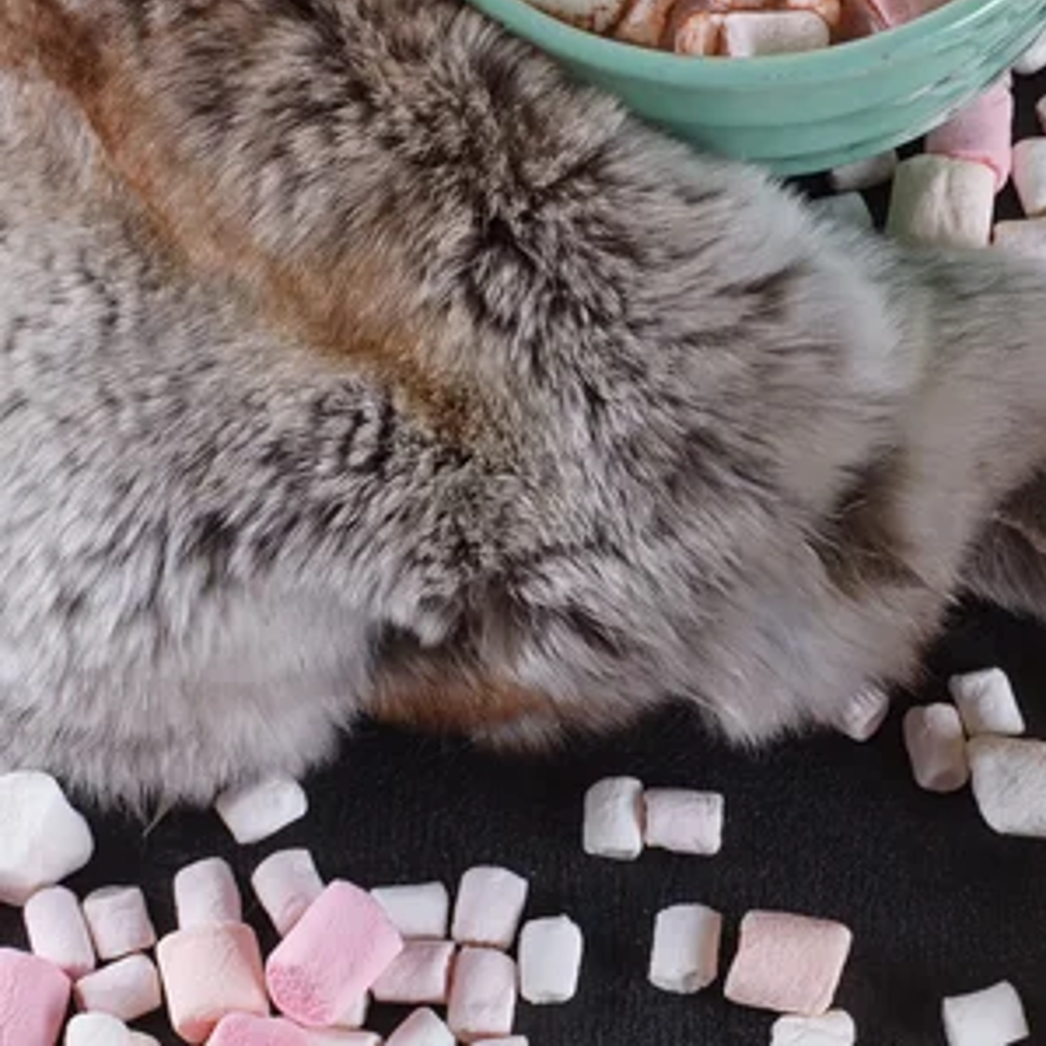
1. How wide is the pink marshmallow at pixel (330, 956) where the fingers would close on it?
1.3 centimeters
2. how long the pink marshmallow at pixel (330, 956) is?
2.0 centimeters
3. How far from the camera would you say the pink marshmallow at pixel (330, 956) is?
55.8 centimeters
